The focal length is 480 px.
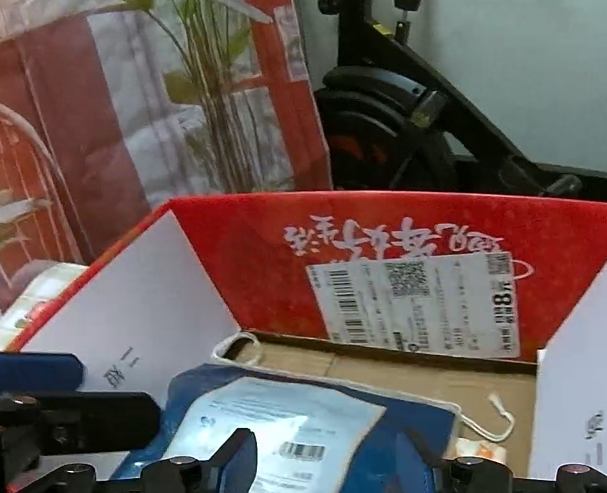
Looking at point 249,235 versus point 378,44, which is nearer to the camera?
point 249,235

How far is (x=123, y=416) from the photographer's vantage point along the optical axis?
130mm

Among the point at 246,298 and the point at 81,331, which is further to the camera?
the point at 246,298

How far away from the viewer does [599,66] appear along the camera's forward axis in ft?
2.804

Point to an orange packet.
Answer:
(472, 447)

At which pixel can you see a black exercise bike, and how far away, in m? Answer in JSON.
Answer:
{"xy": [451, 100], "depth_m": 0.867}

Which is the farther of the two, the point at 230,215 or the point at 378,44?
the point at 378,44

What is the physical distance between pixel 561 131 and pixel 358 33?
0.504 metres

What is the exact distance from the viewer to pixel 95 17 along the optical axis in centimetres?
58.4

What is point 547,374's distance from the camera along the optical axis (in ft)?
0.818

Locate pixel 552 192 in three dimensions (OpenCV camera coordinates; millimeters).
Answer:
(348, -87, 623)

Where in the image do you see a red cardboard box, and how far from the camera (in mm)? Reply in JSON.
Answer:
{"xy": [414, 233], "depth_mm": 274}

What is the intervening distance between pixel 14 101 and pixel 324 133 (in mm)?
674

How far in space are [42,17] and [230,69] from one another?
33.4 cm

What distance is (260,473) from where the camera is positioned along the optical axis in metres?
0.207

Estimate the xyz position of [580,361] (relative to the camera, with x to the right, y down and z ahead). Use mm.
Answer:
(142, 54, 214)

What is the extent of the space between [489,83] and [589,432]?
1.045 meters

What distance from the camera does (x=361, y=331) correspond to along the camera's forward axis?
1.061ft

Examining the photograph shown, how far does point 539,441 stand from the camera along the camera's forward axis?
0.213 metres

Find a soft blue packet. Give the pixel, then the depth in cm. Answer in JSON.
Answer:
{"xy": [363, 454], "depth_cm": 20.5}

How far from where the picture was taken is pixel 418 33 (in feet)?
3.652
